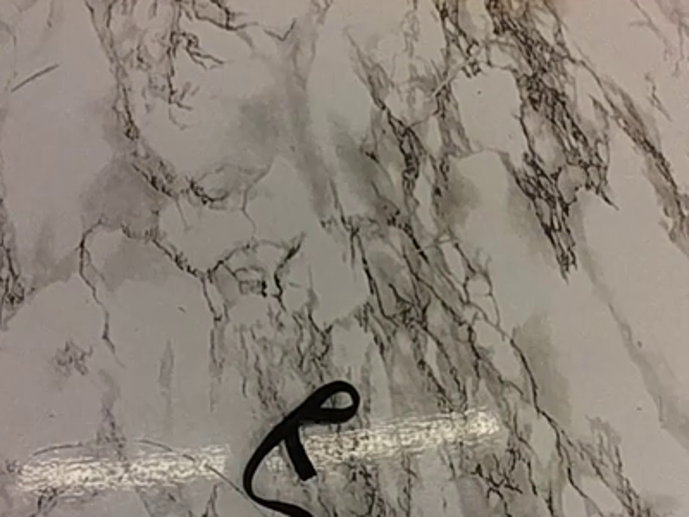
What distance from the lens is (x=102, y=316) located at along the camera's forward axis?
24.3 cm

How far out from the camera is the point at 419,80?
30.8 cm

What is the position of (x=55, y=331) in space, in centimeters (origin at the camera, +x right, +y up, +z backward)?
(-12.6, -3.0, -23.7)

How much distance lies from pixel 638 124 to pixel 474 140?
0.12 metres

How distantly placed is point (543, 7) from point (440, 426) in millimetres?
267

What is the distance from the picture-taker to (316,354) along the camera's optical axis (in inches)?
9.96

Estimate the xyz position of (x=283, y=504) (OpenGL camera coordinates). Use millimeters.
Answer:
(-26, -100, -228)

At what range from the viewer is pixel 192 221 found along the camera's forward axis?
0.862ft

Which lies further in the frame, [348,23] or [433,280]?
[348,23]

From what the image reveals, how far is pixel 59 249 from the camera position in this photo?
24.9 cm

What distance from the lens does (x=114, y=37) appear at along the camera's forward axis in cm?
28.8

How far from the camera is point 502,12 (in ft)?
1.10

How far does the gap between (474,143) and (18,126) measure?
9.22 inches

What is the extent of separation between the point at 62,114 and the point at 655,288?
323 millimetres

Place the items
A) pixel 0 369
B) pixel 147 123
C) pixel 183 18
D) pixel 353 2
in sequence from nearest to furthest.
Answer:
pixel 0 369 → pixel 147 123 → pixel 183 18 → pixel 353 2

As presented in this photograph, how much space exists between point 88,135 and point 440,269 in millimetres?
182

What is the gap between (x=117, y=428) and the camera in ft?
0.75

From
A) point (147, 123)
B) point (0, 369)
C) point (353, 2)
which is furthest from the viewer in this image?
point (353, 2)

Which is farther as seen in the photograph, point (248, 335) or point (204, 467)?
point (248, 335)

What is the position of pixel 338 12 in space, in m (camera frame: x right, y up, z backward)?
(-0.004, 0.137, -0.315)

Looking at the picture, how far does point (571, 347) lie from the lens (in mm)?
273

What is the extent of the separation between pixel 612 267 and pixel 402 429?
0.14 m

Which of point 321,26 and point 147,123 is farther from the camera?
point 321,26
